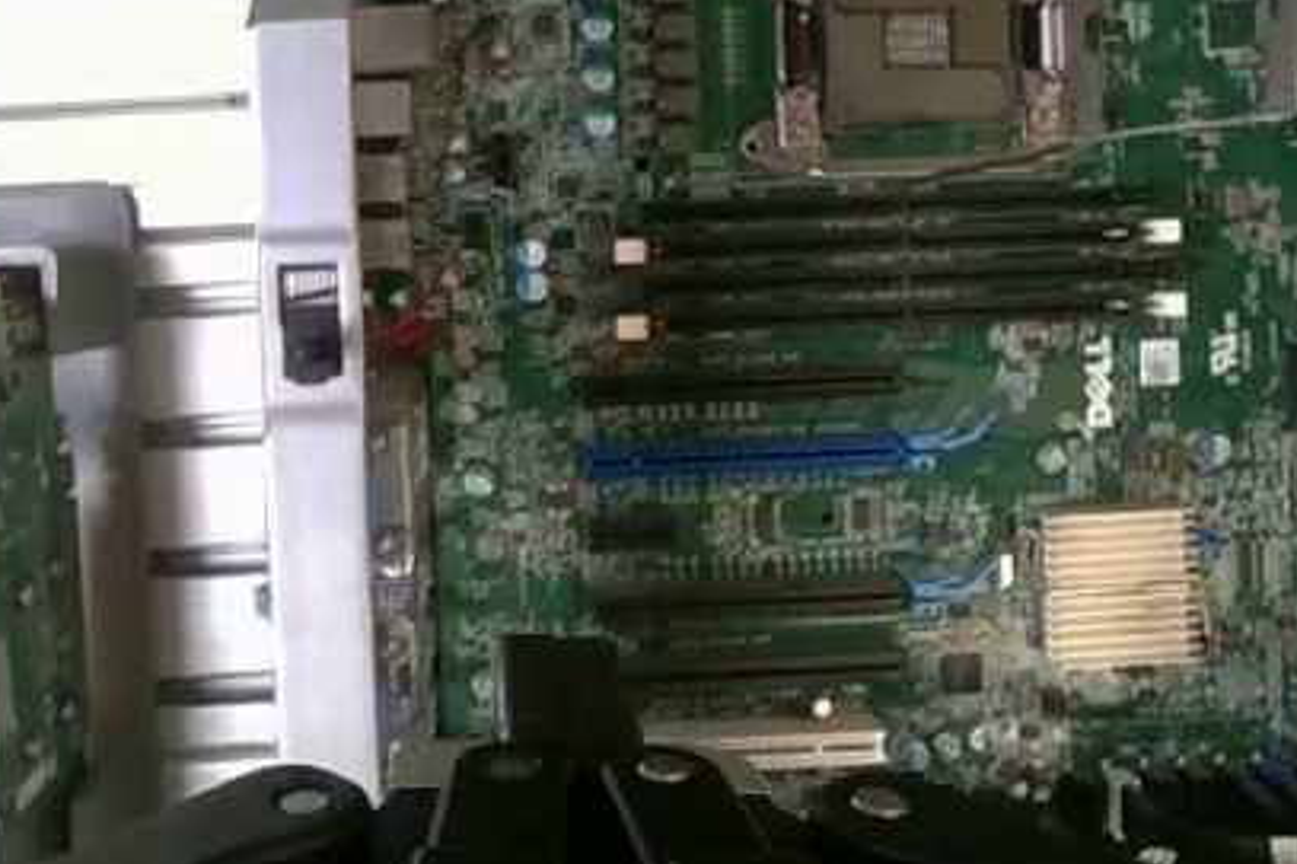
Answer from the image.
**To get the motherboard at pixel column 846, row 470 centred in the shot as soon as possible, should the camera turn left or right?**
right

**Is it false that the processor socket at pixel column 893, row 39 sits right of the photo's centre?**
no

**If this photo were flipped left-to-right, on which side would the motherboard at pixel column 846, row 470 appear, left or right?**
left

